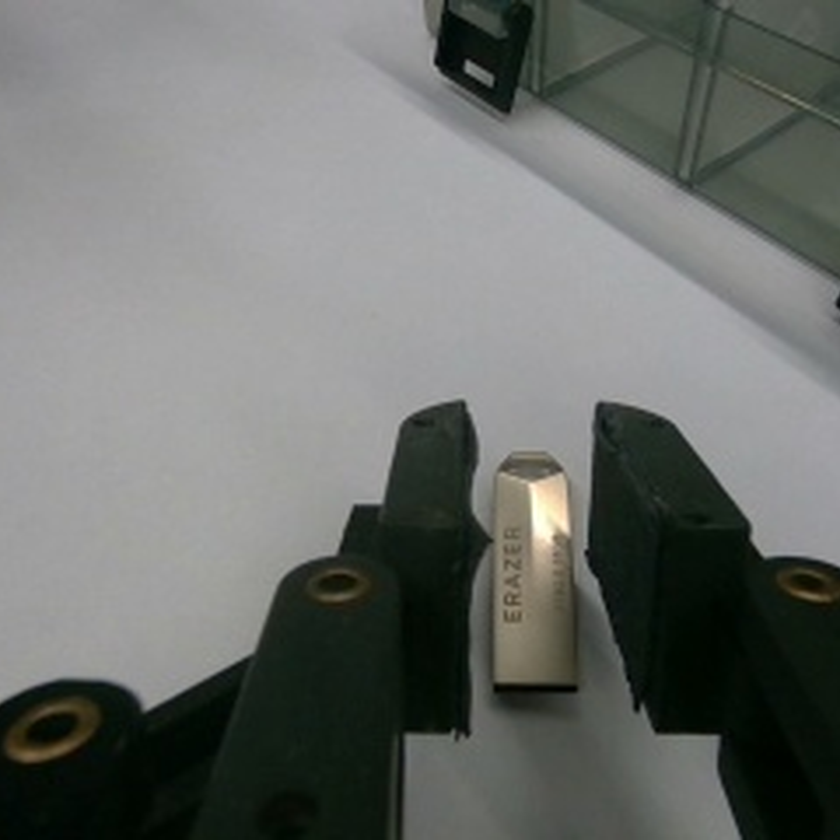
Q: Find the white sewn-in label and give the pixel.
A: This photo doesn't show any white sewn-in label.
